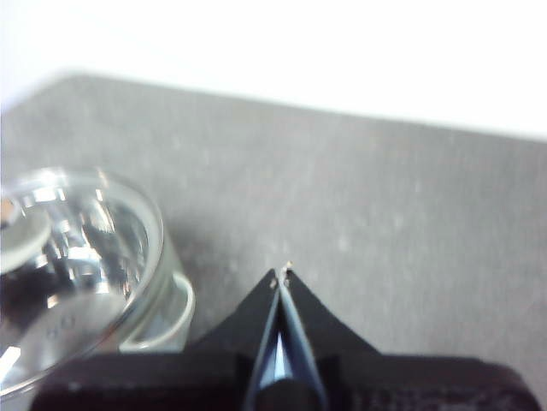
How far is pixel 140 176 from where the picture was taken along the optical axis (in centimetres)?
63.0

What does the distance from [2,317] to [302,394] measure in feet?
1.418

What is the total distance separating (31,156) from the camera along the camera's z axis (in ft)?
2.261

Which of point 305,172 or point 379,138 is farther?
point 379,138

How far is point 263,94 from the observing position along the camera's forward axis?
0.809 meters

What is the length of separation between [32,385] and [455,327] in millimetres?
380

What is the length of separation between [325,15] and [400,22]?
0.416ft

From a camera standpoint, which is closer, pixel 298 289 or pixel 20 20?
pixel 298 289

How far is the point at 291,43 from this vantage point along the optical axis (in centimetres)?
71.9

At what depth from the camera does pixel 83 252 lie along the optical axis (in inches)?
16.55

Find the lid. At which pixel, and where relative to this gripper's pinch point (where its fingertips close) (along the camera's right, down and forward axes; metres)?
[77, 257], offset (-0.221, 0.032, 0.288)

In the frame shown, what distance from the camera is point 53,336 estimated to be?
16.31 inches

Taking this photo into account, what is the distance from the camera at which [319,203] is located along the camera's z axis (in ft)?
1.846

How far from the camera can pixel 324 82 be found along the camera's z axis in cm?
74.3

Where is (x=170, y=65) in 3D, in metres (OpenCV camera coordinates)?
(-0.240, -0.304, 0.847)

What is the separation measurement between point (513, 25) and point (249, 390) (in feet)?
2.239

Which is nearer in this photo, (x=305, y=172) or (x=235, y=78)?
(x=305, y=172)

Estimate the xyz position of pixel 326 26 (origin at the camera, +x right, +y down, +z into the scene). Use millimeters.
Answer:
(81, -310, 677)
